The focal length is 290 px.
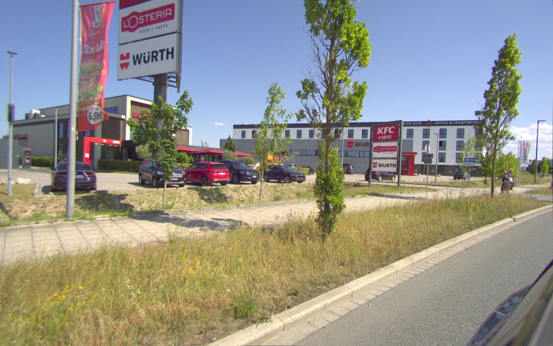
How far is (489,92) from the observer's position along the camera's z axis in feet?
41.0

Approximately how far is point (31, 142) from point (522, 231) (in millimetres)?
58411

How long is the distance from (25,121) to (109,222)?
54.5 meters

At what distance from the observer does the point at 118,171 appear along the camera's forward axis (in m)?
31.6

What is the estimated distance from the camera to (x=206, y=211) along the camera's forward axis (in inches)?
324

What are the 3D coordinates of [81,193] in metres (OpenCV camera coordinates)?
(-9.21, 1.08, 13.79)

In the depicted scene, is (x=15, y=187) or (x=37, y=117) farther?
(x=37, y=117)

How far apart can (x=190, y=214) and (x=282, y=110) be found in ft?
32.6

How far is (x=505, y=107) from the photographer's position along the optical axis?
12.3m

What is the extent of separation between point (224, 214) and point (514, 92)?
12.9 m

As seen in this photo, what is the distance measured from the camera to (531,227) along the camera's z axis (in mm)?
7736

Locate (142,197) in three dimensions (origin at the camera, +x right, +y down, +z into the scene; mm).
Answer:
(-6550, 1365, 14370)

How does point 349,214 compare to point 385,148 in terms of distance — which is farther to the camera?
point 385,148

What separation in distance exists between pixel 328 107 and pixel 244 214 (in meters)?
3.94

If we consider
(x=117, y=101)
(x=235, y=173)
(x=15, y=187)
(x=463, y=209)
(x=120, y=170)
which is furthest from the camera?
(x=117, y=101)

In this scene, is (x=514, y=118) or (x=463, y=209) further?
(x=514, y=118)

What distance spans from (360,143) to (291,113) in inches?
1769

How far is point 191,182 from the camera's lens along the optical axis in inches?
852

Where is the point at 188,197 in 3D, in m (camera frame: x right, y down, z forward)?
(-4.64, 1.45, 15.81)

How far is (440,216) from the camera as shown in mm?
7716

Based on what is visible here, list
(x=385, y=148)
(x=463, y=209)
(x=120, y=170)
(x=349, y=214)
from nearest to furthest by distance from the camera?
1. (x=349, y=214)
2. (x=463, y=209)
3. (x=385, y=148)
4. (x=120, y=170)

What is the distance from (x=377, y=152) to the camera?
20.6 meters

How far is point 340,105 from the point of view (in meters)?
5.18
